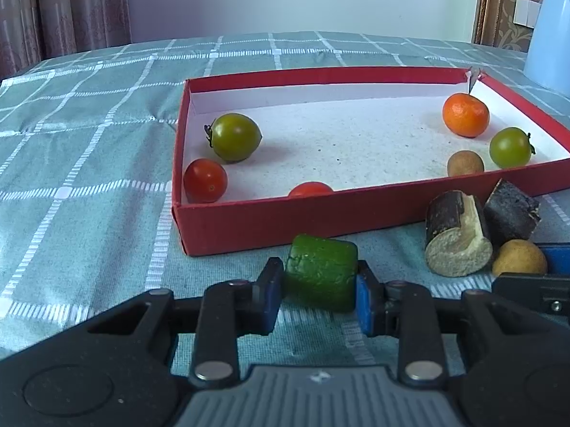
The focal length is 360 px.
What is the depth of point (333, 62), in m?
0.469
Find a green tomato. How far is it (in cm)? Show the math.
Position in the image: (234, 135)
Endpoints: (213, 150), (255, 122)
Apparent size = sqrt((255 - 213)**2 + (150 - 122)**2) = 50 px
Physical size ~ 3.4 cm
Depth = focal length * physical size / apparent size = 360 * 3.4 / 50 = 24.5 cm
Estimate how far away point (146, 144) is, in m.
0.263
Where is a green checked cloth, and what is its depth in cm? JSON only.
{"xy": [58, 168], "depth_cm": 22.9}
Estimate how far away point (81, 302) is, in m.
0.138
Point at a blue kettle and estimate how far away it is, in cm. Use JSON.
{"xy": [568, 44], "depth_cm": 45.3}
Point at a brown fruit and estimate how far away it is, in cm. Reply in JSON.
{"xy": [464, 161], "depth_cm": 22.9}
